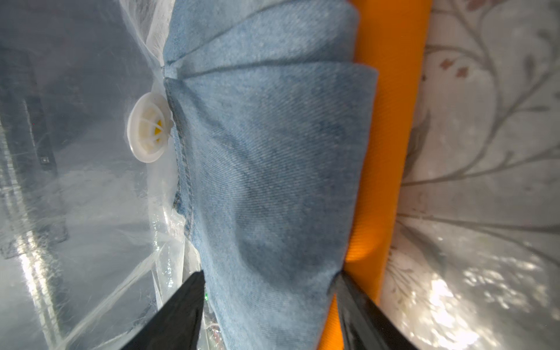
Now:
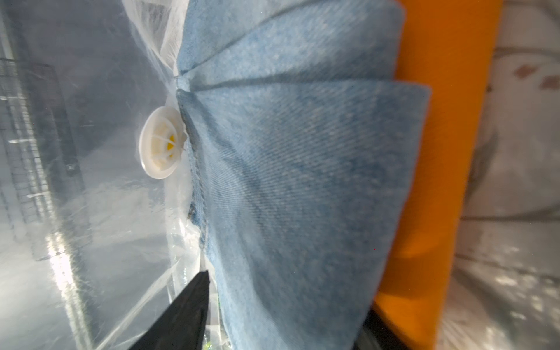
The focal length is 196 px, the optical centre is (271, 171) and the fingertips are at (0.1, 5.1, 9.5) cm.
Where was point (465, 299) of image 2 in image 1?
[410, 251]
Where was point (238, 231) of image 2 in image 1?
[225, 204]
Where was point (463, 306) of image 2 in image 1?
[408, 256]
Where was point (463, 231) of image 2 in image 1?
[407, 194]
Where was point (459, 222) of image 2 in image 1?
[401, 183]
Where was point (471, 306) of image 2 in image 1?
[414, 256]
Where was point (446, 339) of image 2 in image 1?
[398, 287]
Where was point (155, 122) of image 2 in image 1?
[144, 106]
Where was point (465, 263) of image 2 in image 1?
[410, 220]
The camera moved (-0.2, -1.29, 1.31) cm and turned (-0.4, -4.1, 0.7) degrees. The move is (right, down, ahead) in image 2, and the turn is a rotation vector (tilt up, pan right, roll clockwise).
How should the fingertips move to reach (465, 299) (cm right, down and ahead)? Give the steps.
Same point in image 1: (410, 251)
Lens distortion: small
With the camera's turn undone = (410, 251) rotated by (0.4, 4.1, -0.7) degrees = (433, 252)
Disparity in y = 252 - 299 = -47 px
Pixels from centre = 252 - 171 = 81 px
Depth = (focal length · move down - pixels from centre · move ahead) / disparity = (196 · (-1.29) - 81 · 1.31) / (-47) = (-252.84 - 106.11) / (-47) = -358.95 / (-47) = 7.6 cm
Right of the camera ≈ 7.6 cm
Down from the camera ≈ 4.7 cm
From the fingertips = (right, down, depth) - fingertips = (7.6, 4.7, 7.6) - (0.1, 5.1, 9.5) = (7.5, -0.4, -1.9) cm
Between the fingers? no
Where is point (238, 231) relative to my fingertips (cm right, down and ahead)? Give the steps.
Same point in image 1: (225, 204)
Lens distortion: small
With the camera's turn undone = (225, 204) rotated by (0.4, 4.1, -0.7) degrees = (240, 203)
Disparity in y = 203 - 231 = -28 px
Pixels from centre = 203 - 171 = 32 px
Depth = (focal length · move down - pixels from centre · move ahead) / disparity = (196 · (-1.29) - 32 · 1.31) / (-28) = (-252.84 - 41.92) / (-28) = -294.76 / (-28) = 10.5 cm
Right of the camera ≈ -1.7 cm
Down from the camera ≈ 3.0 cm
From the fingertips = (right, down, depth) - fingertips = (-1.7, 3.0, 10.5) - (0.1, 5.1, 9.5) = (-1.8, -2.1, 1.0) cm
Between the fingers? no
